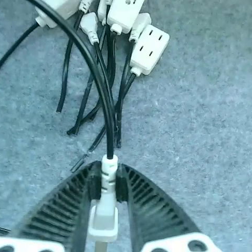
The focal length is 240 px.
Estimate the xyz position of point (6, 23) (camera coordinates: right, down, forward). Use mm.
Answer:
(-145, -124, 289)

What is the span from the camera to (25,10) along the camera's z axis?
0.290m

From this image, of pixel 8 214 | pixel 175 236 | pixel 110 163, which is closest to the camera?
pixel 175 236

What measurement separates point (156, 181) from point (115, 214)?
0.141 meters

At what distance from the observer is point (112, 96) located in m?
0.276

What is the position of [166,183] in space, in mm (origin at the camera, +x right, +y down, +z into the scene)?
(45, 64, 263)

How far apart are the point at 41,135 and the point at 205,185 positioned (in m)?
0.193

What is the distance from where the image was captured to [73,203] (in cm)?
9.6

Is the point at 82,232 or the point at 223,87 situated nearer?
the point at 82,232

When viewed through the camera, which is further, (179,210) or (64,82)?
(64,82)

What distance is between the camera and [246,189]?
26.0 cm

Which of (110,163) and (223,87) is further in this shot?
(223,87)

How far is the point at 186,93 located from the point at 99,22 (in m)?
0.133

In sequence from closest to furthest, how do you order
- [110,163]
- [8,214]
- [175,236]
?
[175,236] < [110,163] < [8,214]

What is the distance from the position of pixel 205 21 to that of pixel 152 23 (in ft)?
0.208

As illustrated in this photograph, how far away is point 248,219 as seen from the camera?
0.255 metres

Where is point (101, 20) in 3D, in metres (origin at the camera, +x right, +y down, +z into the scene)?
(-0.029, -0.124, 0.278)

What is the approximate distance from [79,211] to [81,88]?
20.5 centimetres

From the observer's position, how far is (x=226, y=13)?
291 millimetres

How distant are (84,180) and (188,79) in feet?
0.686

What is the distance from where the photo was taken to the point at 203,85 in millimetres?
280

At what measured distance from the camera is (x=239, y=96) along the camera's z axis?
0.911 feet

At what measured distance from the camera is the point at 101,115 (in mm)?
276
